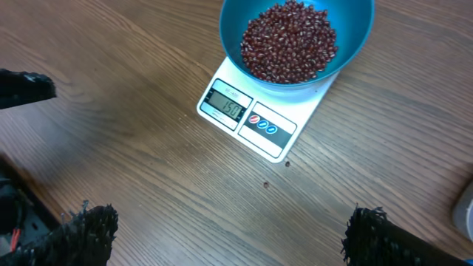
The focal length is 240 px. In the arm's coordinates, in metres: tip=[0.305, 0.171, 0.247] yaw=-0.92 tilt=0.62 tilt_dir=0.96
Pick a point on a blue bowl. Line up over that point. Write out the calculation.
Blue bowl: at (350, 17)
Spot straight below the gripper: (273, 184)
Offset right in the image ≈ 0.099 m
Offset up in the image ≈ 0.201 m
Image right, in the arm's axes = (cos(yaw), sin(yaw)) = (cos(-0.92), sin(-0.92)) = (0.606, -0.796)
Image up, in the arm's axes = (-sin(yaw), cos(yaw)) = (0.796, 0.606)
Move = offset right × image right + offset up × image up = 0.099 × (0.606, -0.796) + 0.201 × (0.796, 0.606) = (0.220, 0.043) m
New position = tip + move = (0.305, 0.171) + (0.220, 0.043) = (0.525, 0.214) m
Length of the move = √(0.220² + 0.043²) = 0.224 m
Lined up already (within 0.02 m)? 0.224 ≥ 0.02, so no
